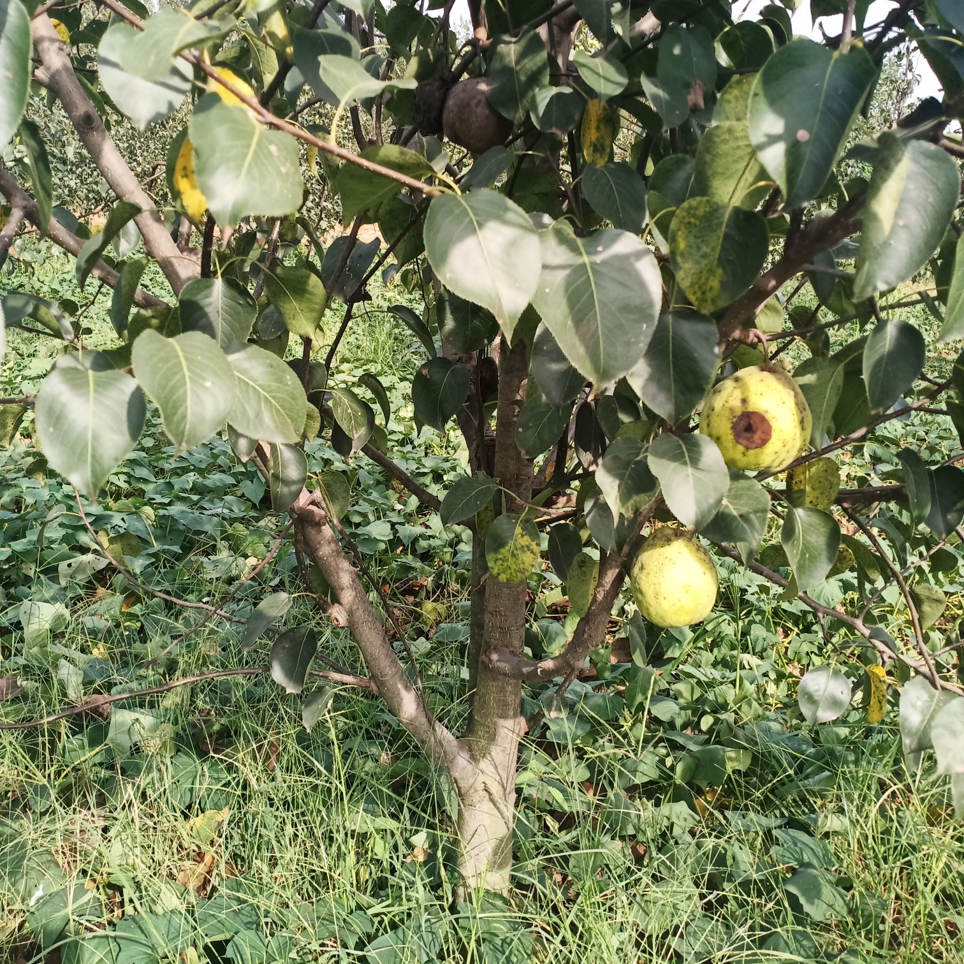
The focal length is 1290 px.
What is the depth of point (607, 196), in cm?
100.5
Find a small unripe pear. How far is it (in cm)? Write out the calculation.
Position in the image: (758, 418)
Endpoints: (707, 397), (809, 442)
Span in pixels = √((809 − 707)² + (442 − 397)²) = 111 px
Real span ≈ 8.6 cm
Distance = focal length × real span / span in pixels = 1290 × 8.6 / 111 = 99.9 cm
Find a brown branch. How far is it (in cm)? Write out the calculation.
Position in the image: (107, 152)
Endpoints: (32, 21), (184, 284)
Span in pixels = √((184 − 32)² + (284 − 21)²) = 304 px
Real span ≈ 24.7 cm
Distance = focal length × real span / span in pixels = 1290 × 24.7 / 304 = 104.8 cm
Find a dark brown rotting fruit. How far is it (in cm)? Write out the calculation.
Position in the image: (474, 116)
Endpoints: (456, 84), (489, 148)
Span in pixels = √((489 − 456)² + (148 − 84)²) = 72 px
Real span ≈ 6.2 cm
Distance = focal length × real span / span in pixels = 1290 × 6.2 / 72 = 111.1 cm
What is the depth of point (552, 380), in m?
1.029
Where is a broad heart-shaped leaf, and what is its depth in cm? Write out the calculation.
Position in the image: (807, 113)
Endpoints: (788, 207), (826, 49)
Span in pixels = √((826 − 788)² + (207 − 49)²) = 163 px
Real span ≈ 10.1 cm
Distance = focal length × real span / span in pixels = 1290 × 10.1 / 163 = 79.9 cm
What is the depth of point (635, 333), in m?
0.870
